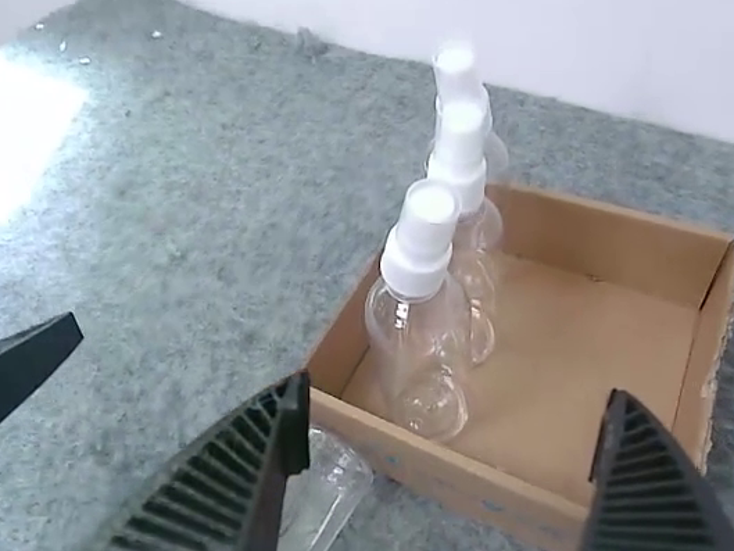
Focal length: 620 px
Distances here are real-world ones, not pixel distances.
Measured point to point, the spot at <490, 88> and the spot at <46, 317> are 37.3 cm apart.
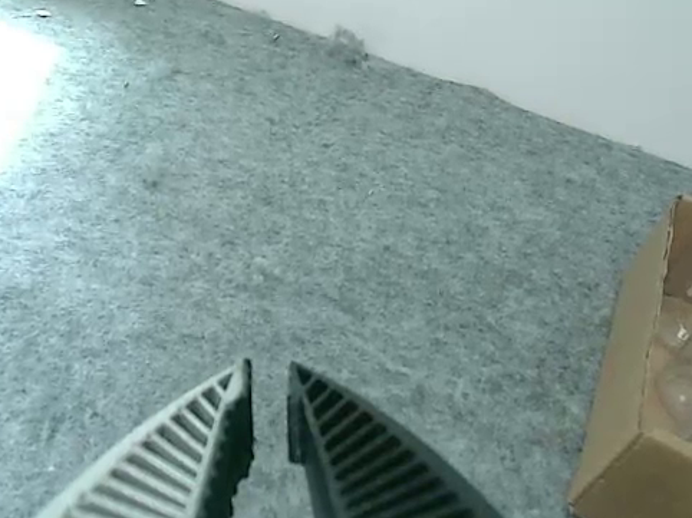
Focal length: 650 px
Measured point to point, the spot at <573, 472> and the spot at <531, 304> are 7.5 cm apart.
